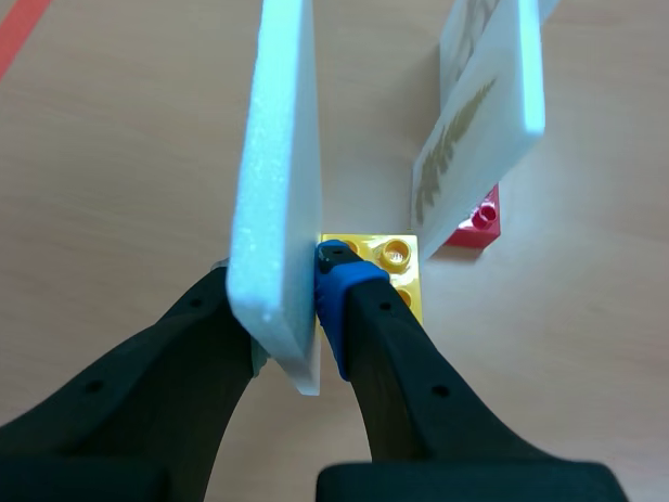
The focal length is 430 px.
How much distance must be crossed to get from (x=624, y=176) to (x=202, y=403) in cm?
25.2

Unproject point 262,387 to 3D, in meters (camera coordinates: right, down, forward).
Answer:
(-0.032, 0.062, 0.193)

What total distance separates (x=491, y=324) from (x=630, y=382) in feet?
0.23

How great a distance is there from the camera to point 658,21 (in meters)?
0.28

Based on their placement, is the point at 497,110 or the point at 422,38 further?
the point at 422,38

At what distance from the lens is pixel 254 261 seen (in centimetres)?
6.6

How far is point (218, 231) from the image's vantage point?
0.716 ft

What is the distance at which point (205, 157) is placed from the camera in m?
0.23

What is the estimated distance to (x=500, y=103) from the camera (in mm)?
117

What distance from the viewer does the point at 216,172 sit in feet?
0.75

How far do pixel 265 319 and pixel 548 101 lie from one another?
0.828 ft

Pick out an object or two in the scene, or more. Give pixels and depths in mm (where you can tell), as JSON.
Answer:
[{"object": "smaller fern card", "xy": [483, 129], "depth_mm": 128}, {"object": "yellow brick", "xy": [397, 272]}, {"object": "white card", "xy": [279, 184], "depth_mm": 71}]

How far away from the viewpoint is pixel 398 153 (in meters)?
0.24

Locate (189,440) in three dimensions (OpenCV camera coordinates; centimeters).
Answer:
(-2.9, 3.8, 8.5)

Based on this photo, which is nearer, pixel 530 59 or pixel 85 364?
pixel 530 59

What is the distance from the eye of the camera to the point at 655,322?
0.21 m

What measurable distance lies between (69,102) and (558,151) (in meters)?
0.28

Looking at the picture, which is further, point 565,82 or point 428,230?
point 565,82
